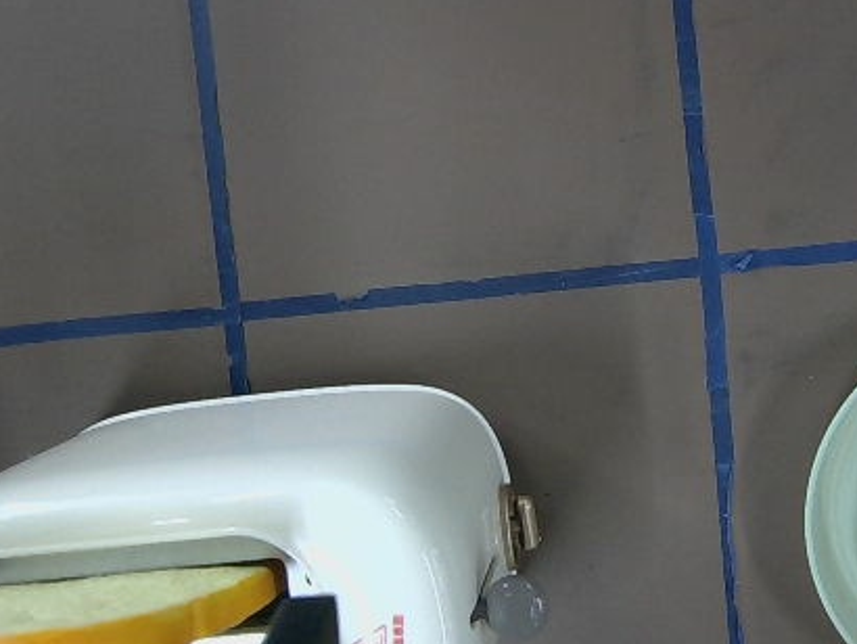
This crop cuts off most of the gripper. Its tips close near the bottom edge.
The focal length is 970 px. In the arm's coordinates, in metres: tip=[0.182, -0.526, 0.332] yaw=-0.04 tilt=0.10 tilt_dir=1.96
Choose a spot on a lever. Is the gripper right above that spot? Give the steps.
Lever: pixel (525, 521)
Spot straight below the gripper: (611, 372)
Offset right in the image ≈ -0.041 m
Offset up in the image ≈ -0.064 m
Image right, in the arm's axes = (cos(yaw), sin(yaw)) = (cos(-0.04), sin(-0.04)) = (0.999, -0.040)
Image up, in the arm's axes = (-sin(yaw), cos(yaw)) = (0.040, 0.999)
Move = offset right × image right + offset up × image up = -0.041 × (0.999, -0.040) + (-0.064) × (0.040, 0.999) = (-0.044, -0.062) m
New position = tip + move = (0.182, -0.526) + (-0.044, -0.062) = (0.138, -0.588) m
Distance to move = √((-0.044)² + (-0.062)²) = 0.076 m
Lined up (within 0.02 m)? 0.076 ≥ 0.02, so no
